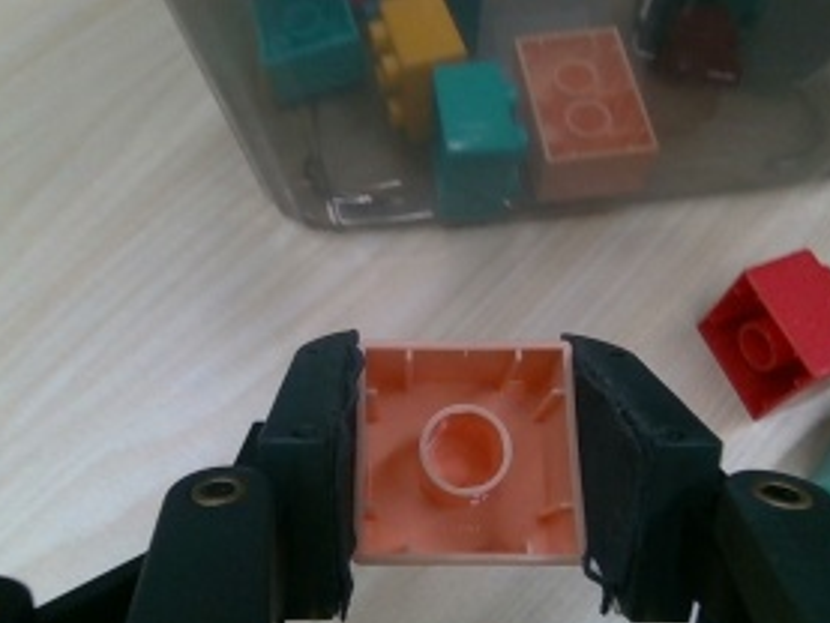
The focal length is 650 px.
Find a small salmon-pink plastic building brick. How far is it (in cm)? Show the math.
Pixel: (597, 148)
Edges: (531, 120), (641, 107)
Size in pixels = sqrt((641 - 531)**2 + (120 - 107)**2) = 111 px
Actual size ~ 2.7 cm
Depth = focal length * actual size / size in pixels = 650 * 2.7 / 111 = 15.8 cm
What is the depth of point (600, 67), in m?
0.145
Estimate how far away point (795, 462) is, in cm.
17.3
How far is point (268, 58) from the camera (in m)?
0.136
